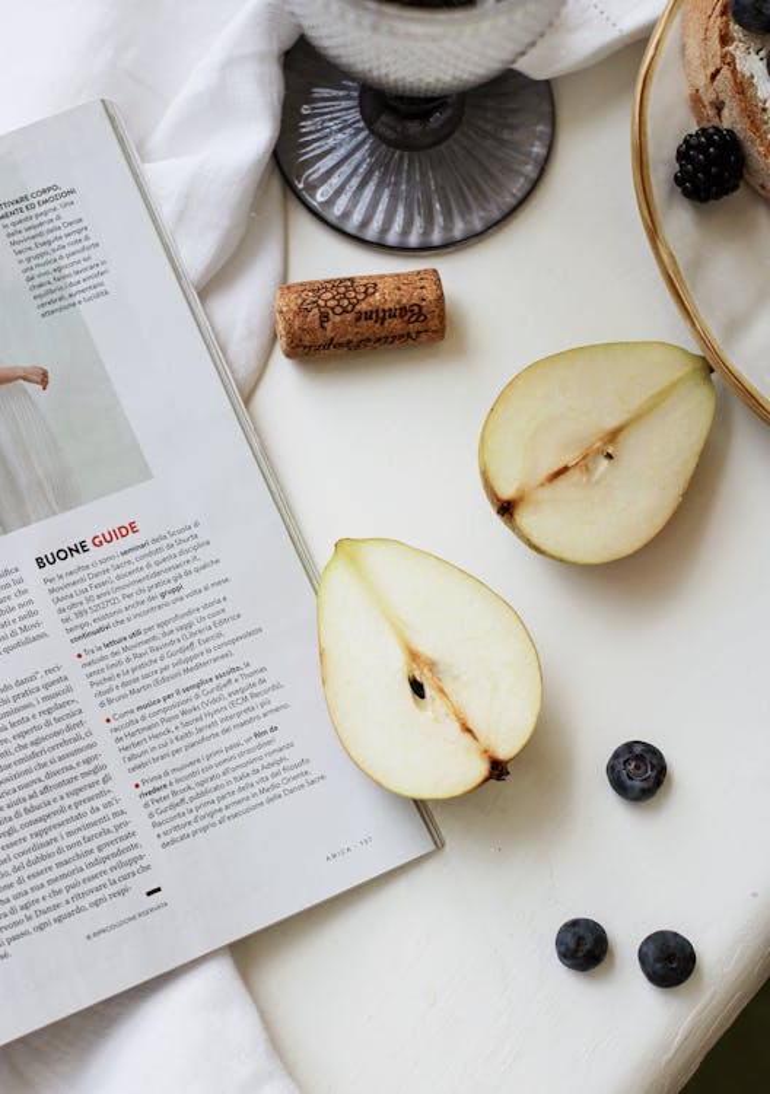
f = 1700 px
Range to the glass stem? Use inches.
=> 18.0
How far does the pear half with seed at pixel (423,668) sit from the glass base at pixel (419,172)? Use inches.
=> 5.3
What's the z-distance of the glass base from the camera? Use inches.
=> 18.1
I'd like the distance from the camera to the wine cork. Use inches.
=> 17.3
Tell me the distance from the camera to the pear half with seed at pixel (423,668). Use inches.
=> 16.9
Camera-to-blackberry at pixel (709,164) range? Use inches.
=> 16.9
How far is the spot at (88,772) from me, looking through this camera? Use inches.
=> 17.3
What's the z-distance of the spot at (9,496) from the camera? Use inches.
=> 17.4
